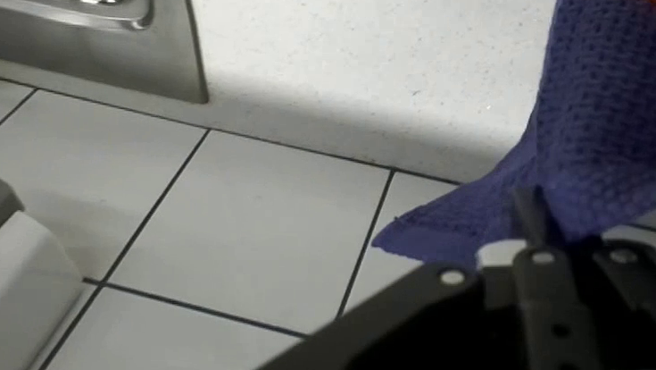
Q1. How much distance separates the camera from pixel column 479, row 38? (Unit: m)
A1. 0.523 meters

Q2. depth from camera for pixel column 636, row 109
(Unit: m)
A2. 0.127 meters

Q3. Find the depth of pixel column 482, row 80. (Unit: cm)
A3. 55.1 centimeters

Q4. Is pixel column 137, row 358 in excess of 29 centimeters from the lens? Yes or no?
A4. Yes

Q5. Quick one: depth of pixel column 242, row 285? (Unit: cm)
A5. 59.2 centimeters

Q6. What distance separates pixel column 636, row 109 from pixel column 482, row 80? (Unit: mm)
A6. 436 millimeters

